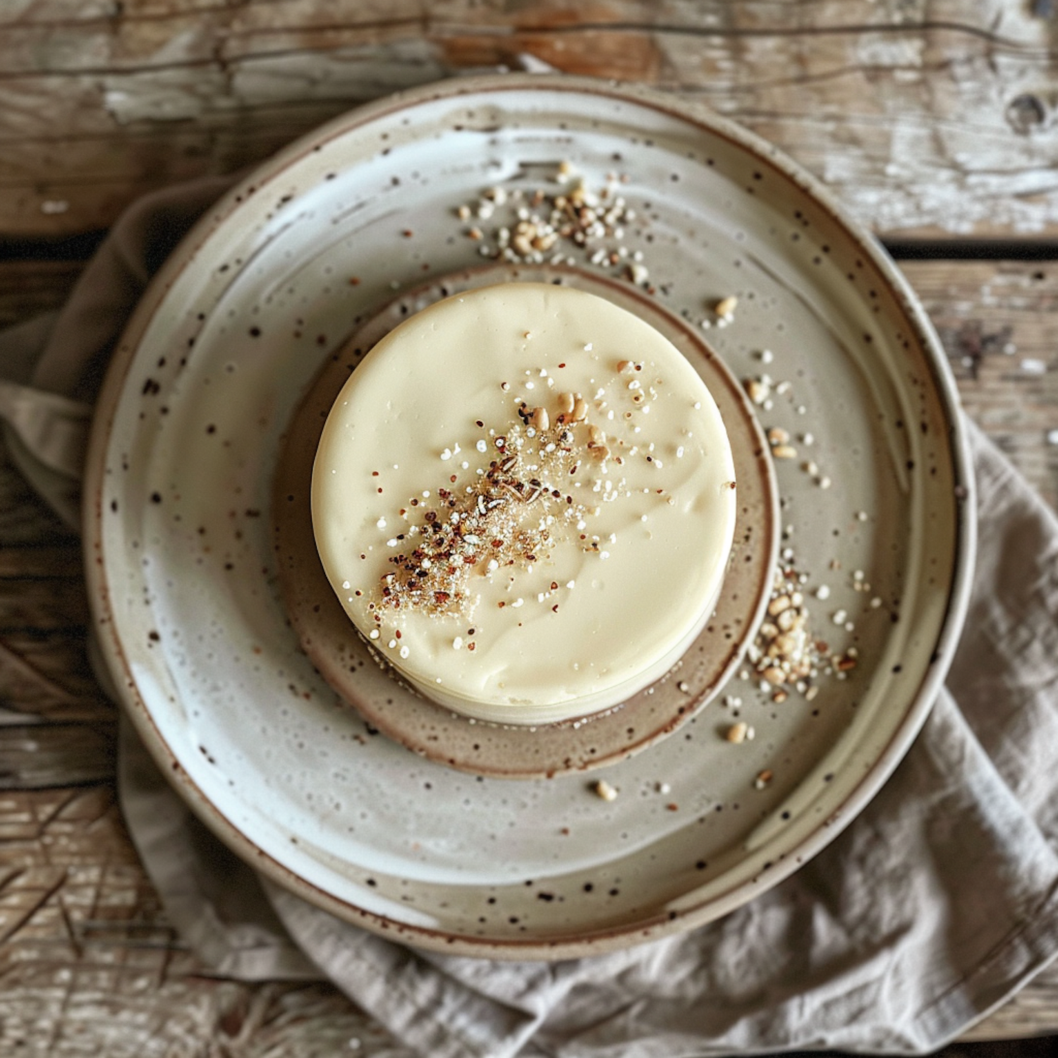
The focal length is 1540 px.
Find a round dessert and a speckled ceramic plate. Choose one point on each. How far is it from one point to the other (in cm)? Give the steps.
Round dessert: at (524, 501), depth ≈ 34.8 cm
Speckled ceramic plate: at (307, 310), depth ≈ 39.1 cm
Offset across the image ≈ 7.4 cm
Depth offset = 39.1 - 34.8 = 4.3 cm
Total distance = sqrt(offset across the image^2 + depth offset^2) = sqrt(7.4^2 + 4.3^2) = 8.6 cm
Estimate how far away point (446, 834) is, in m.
0.389
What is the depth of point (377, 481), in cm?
35.4
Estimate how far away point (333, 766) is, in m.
0.389
